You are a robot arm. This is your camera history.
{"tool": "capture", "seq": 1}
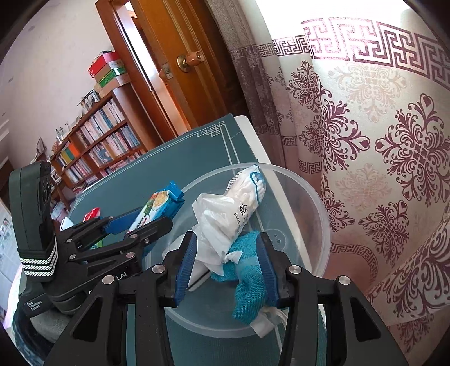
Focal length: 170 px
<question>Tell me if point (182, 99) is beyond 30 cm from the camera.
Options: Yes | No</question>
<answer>Yes</answer>
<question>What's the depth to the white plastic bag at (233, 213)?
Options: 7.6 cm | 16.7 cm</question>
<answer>16.7 cm</answer>
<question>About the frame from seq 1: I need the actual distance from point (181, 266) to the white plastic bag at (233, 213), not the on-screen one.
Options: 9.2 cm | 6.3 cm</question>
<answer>9.2 cm</answer>
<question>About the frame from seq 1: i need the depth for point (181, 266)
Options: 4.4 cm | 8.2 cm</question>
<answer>8.2 cm</answer>
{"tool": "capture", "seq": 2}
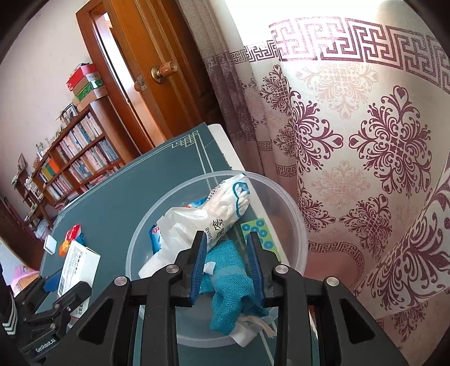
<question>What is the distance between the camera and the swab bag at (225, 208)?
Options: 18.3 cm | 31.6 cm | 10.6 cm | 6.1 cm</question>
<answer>18.3 cm</answer>
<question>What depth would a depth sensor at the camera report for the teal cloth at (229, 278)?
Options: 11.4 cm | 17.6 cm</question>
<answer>11.4 cm</answer>
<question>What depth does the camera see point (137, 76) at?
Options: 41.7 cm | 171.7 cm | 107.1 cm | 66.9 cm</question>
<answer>41.7 cm</answer>
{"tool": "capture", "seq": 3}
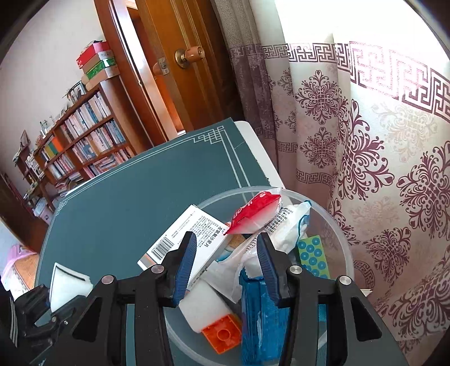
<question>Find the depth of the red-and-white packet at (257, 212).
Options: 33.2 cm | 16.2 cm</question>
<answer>16.2 cm</answer>
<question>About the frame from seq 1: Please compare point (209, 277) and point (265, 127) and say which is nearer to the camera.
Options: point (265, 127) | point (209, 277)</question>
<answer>point (209, 277)</answer>
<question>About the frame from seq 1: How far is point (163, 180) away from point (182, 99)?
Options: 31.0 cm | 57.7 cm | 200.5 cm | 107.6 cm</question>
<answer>31.0 cm</answer>
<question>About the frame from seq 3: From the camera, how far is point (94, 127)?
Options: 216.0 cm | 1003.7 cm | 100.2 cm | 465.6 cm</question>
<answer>100.2 cm</answer>
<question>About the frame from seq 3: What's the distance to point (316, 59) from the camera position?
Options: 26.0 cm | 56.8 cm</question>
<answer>26.0 cm</answer>
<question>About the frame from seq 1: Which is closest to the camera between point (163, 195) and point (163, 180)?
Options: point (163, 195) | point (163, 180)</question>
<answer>point (163, 195)</answer>
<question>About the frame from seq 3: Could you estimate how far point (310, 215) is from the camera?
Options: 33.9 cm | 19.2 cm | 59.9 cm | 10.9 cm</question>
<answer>19.2 cm</answer>
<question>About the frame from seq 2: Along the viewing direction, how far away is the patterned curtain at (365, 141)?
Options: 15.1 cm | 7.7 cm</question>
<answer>15.1 cm</answer>
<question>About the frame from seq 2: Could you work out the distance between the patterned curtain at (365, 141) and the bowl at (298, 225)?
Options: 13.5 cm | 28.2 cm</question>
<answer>13.5 cm</answer>
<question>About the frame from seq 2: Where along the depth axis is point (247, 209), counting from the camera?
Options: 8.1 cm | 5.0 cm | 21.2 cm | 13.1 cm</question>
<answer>21.2 cm</answer>
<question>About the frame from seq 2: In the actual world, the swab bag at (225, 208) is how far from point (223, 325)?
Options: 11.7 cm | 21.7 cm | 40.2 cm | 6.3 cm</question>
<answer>11.7 cm</answer>
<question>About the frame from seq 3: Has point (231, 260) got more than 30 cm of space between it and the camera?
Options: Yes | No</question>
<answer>No</answer>
